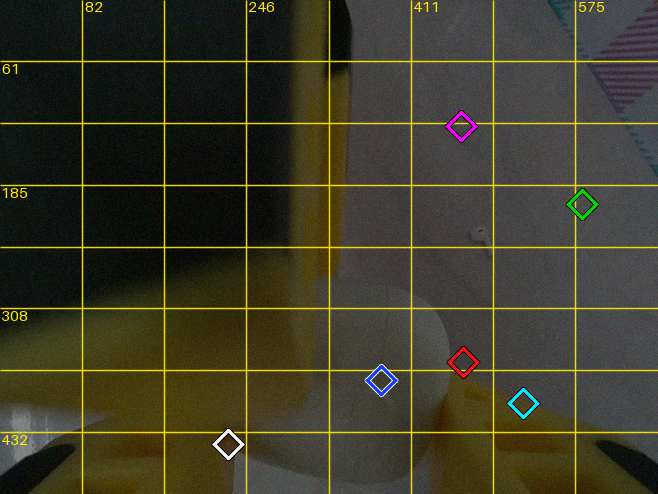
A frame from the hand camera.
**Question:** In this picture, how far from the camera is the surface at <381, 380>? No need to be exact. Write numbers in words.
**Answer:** seventy-two millimetres

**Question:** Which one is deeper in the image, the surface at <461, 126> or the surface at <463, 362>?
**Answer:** the surface at <461, 126>

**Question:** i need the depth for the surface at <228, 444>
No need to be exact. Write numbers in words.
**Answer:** seventy-nine millimetres

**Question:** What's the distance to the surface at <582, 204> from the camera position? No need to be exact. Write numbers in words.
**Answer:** four hundred thirty-nine millimetres

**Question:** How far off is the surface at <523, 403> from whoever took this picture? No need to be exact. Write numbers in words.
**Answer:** seventy-four millimetres

